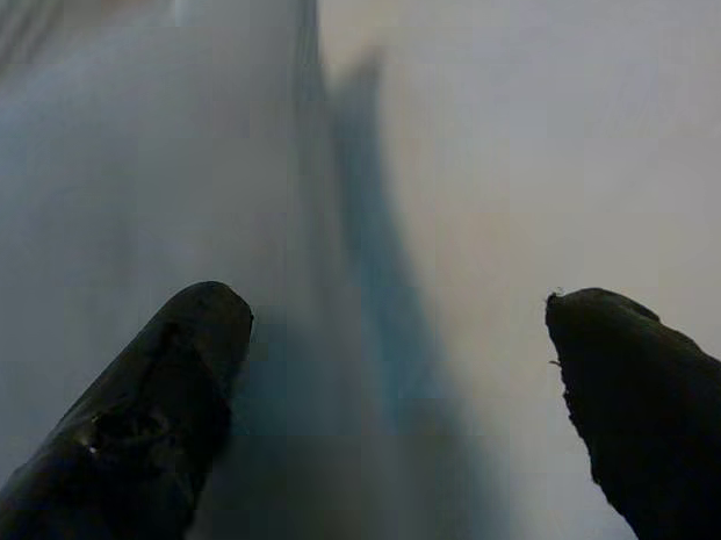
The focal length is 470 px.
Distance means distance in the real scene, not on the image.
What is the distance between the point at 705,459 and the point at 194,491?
0.068 m

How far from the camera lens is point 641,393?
0.073 metres

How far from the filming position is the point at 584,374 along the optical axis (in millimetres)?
89

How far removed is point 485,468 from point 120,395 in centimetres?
11.9

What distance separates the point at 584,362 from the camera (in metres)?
0.089

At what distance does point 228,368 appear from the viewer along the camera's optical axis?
8.1 centimetres

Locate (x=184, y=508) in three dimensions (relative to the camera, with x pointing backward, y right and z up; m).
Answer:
(-0.063, -0.024, -0.032)

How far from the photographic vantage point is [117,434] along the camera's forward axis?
2.44 inches

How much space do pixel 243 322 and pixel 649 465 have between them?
7.3 centimetres

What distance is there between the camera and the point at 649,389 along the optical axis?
0.072 meters

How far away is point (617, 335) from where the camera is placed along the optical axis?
0.082m

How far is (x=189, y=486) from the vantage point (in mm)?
65

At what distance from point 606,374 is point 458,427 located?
0.078m

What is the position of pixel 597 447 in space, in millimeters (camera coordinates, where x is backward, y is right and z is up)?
(-85, 42, -32)

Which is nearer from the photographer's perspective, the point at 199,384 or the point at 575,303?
the point at 199,384

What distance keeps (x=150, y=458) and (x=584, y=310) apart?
7.7 centimetres

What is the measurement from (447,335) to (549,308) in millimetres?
68

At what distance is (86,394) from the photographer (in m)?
0.067

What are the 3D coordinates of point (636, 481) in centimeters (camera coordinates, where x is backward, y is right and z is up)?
(-7.6, 4.4, -3.4)
